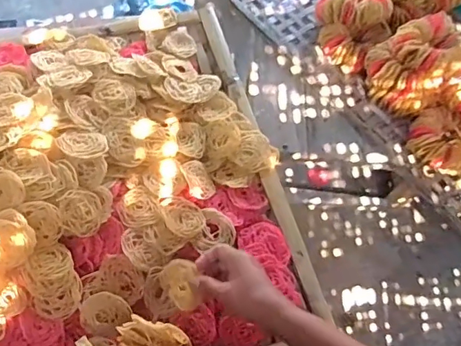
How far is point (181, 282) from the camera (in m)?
0.624
